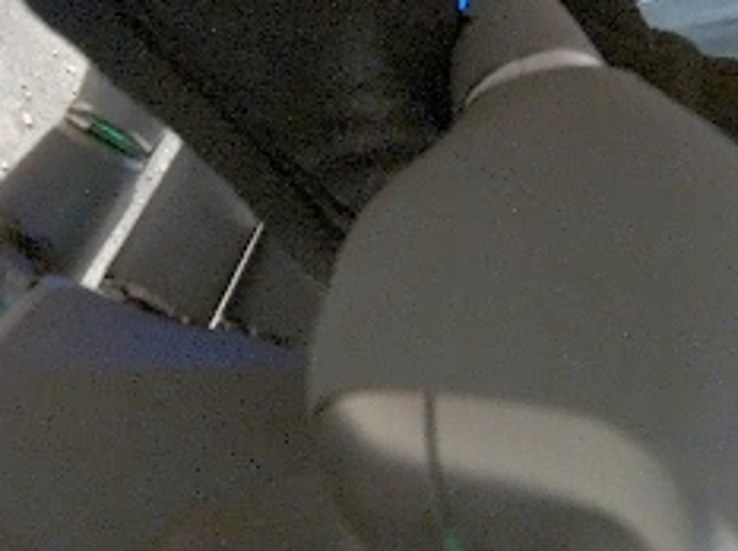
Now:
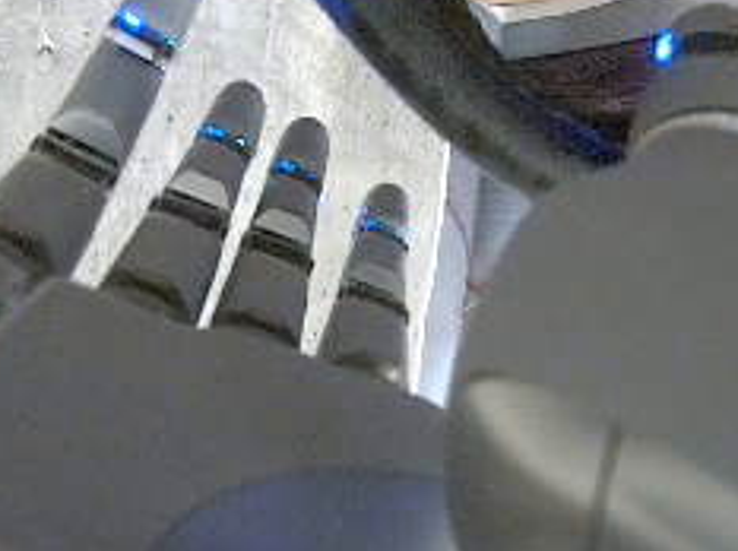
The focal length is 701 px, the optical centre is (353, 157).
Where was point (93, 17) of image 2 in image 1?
out of view
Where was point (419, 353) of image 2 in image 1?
hidden
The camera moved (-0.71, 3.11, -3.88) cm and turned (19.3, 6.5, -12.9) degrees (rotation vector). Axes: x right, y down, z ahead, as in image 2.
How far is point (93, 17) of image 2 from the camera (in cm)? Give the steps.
Match in image 1: out of view, so can't triangulate
Depth ~ 38.8 cm
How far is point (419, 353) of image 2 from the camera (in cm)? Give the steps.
Match in image 1: hidden, so can't triangulate
Depth ~ 54.7 cm
